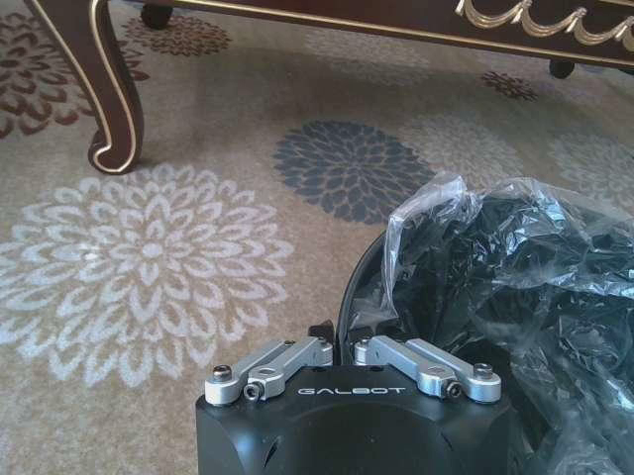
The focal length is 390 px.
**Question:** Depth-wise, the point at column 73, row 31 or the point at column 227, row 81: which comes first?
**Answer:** The point at column 73, row 31, it seems.

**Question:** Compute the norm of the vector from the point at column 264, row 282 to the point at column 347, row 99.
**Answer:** I get 68.3 cm.

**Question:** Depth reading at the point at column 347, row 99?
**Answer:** Roughly 109.8 cm from the viewpoint.

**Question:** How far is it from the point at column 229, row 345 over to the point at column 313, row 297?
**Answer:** Straight line: 15.4 cm.

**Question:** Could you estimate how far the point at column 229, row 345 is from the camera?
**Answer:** It's 54.5 cm away.

